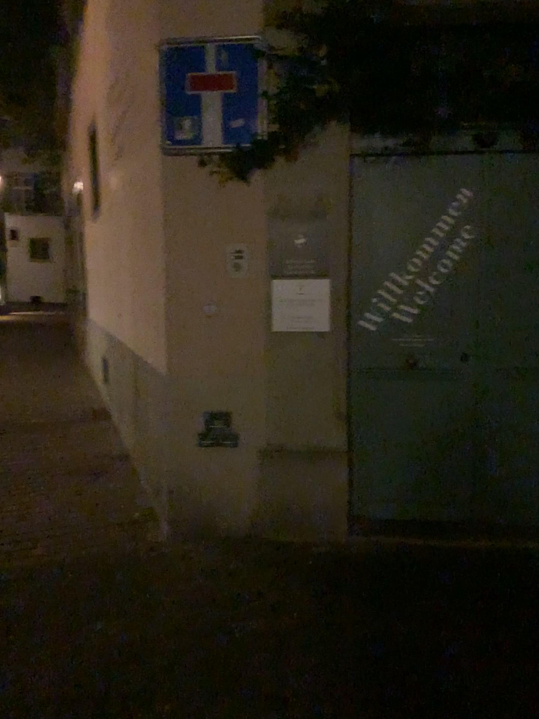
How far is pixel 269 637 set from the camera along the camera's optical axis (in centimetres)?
237

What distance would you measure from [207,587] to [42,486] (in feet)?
6.25

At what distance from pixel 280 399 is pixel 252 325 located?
0.42m

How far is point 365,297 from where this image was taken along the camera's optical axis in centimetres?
311

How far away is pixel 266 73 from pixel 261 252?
0.88m

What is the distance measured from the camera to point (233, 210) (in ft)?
10.4

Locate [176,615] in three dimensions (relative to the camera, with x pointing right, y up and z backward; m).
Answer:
(-0.39, -1.13, -2.55)

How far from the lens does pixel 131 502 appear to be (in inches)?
150

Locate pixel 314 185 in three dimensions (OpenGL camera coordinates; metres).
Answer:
(0.24, 0.85, -3.05)

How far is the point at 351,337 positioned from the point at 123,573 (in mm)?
1657

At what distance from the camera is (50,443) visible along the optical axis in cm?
496

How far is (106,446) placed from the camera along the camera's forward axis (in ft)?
16.1

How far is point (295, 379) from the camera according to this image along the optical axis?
3.19 m

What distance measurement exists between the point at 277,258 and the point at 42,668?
2093 millimetres

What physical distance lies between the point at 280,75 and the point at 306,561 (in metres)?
2.38

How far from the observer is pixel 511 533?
10.5 ft

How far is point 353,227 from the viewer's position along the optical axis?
10.0 ft

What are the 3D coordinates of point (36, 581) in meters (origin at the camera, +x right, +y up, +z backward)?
(-1.13, -1.12, -2.92)
